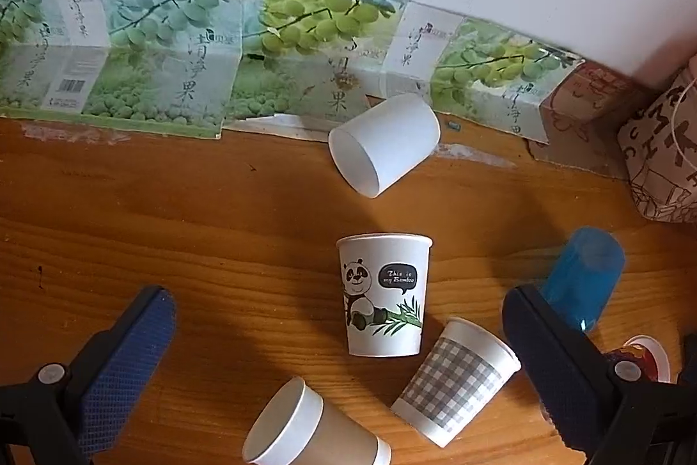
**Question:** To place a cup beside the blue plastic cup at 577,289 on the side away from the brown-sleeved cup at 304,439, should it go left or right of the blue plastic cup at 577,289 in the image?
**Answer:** right

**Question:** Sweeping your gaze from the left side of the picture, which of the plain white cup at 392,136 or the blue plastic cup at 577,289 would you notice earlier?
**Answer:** the plain white cup

